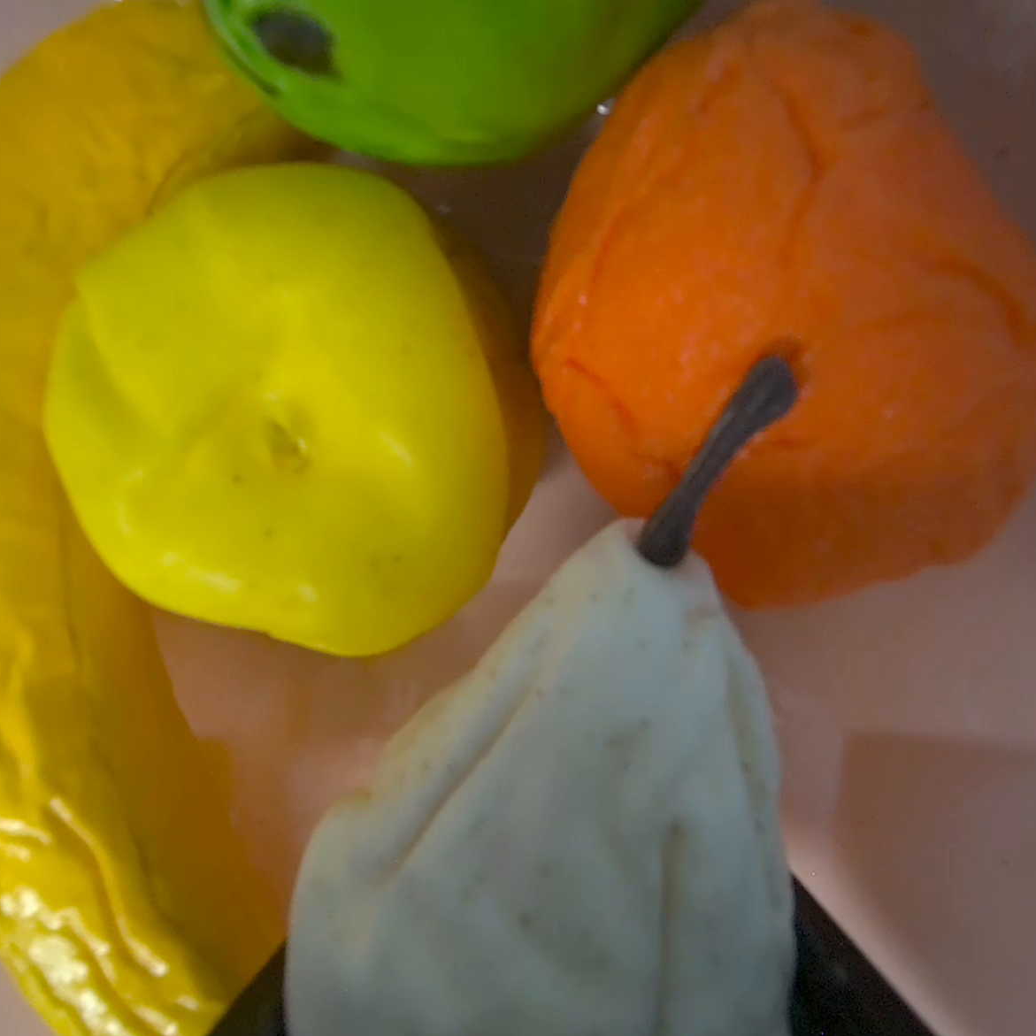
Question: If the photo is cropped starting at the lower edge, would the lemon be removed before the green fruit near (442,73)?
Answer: Yes.

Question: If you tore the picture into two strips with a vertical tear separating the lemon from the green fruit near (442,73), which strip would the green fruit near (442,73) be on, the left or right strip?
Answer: Right.

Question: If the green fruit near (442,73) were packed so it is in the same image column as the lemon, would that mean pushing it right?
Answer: No.

